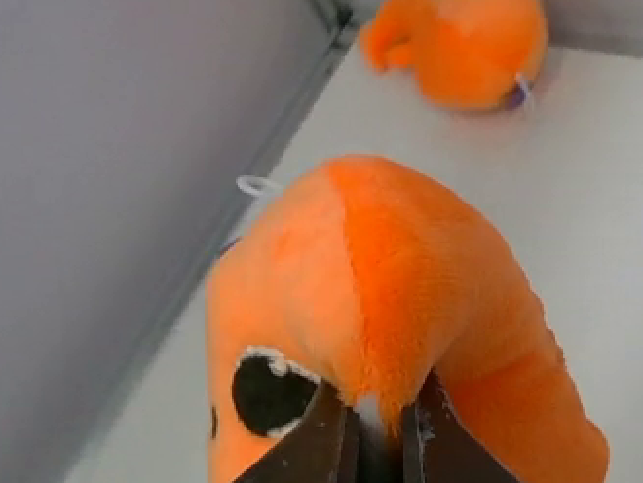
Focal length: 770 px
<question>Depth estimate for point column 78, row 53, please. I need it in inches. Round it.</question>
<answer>26 inches</answer>
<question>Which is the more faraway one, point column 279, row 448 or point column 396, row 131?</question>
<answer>point column 396, row 131</answer>
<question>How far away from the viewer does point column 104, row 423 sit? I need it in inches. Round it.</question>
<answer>28 inches</answer>
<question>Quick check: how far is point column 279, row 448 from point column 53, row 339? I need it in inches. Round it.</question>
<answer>26 inches</answer>
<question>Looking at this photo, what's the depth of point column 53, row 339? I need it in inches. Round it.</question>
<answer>28 inches</answer>
